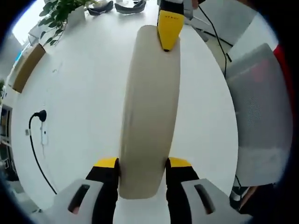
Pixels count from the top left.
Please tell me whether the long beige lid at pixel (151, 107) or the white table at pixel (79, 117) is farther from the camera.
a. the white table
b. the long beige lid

a

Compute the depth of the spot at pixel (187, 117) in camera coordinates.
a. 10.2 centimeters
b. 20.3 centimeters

b

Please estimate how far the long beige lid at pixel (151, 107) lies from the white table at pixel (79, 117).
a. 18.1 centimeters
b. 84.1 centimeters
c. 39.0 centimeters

a

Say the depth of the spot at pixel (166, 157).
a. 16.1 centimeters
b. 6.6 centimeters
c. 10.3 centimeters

c

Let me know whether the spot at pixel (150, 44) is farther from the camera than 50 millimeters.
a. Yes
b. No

a

